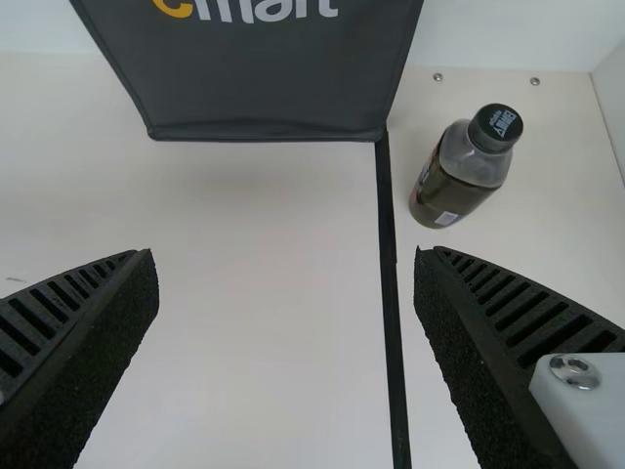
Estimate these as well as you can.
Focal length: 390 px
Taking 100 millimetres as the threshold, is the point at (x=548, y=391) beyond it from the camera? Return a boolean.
false
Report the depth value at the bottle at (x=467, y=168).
It's roughly 335 millimetres from the lens.
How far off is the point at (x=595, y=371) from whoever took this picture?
The depth is 61 millimetres.
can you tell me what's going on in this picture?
a gripper's two black ridged fingers are over a white surface with a dark-capped bottle on the right, a black strip down the middle and a dark panel with partly cut-off lettering at the top.
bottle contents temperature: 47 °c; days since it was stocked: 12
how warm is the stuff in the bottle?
47 °c
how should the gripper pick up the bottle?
close the fingers around the sides of its body with gentle pressure and keep it upright so it doesn't tip.
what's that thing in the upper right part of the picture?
it's a small bottle with a dark cap and dark contents.
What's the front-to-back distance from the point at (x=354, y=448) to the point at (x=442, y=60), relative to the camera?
166 millimetres, approximately.
